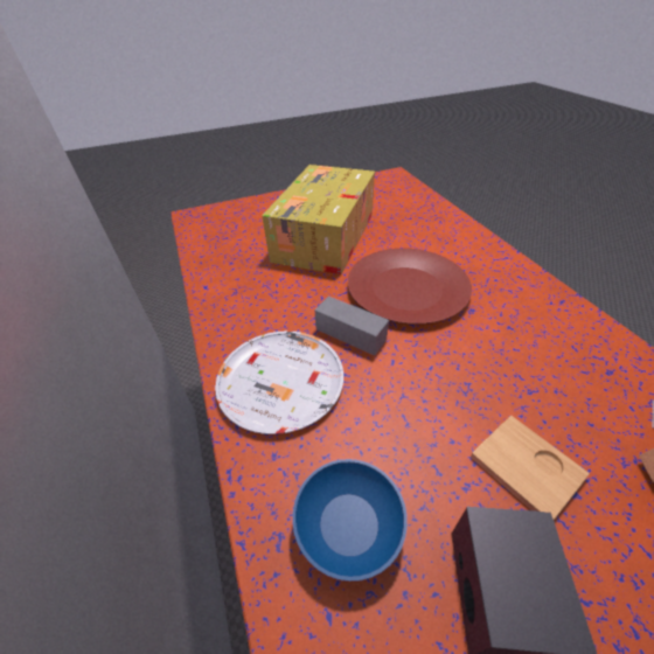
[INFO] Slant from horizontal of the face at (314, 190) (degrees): 0
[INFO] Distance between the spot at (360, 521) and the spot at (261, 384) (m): 0.23
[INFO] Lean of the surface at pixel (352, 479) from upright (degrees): 43
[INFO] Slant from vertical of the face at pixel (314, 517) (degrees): 53
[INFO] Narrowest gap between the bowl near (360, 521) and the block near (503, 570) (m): 0.05
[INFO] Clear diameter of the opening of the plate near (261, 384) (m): 0.18
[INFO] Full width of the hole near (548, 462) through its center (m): 0.03
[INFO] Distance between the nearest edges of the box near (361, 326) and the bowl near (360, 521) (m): 0.19
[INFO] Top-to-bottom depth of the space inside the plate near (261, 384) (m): 0.01
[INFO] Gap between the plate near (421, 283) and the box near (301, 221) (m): 0.02
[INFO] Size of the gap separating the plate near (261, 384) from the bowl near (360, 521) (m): 0.07
